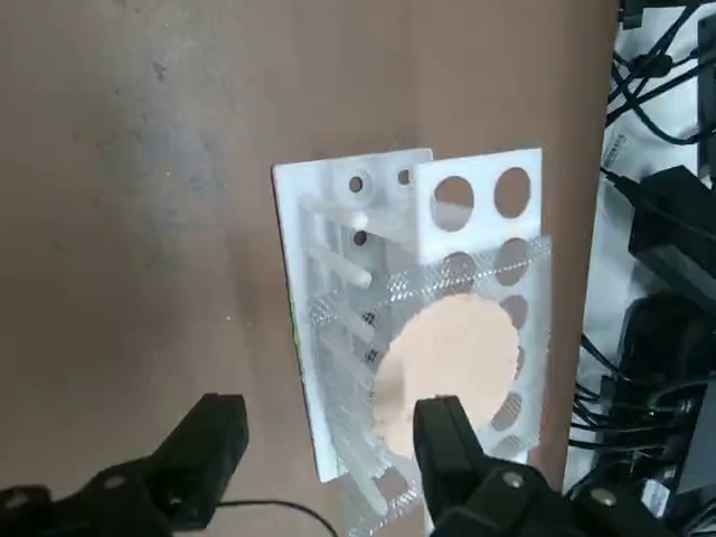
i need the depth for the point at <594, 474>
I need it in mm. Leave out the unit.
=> 463
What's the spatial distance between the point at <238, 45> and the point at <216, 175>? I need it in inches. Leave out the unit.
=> 2.6
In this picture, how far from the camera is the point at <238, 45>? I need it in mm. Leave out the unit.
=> 216
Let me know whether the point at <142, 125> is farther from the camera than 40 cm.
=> no
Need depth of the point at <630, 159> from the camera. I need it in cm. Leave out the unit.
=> 37.6
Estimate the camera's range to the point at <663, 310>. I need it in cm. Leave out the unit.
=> 42.3
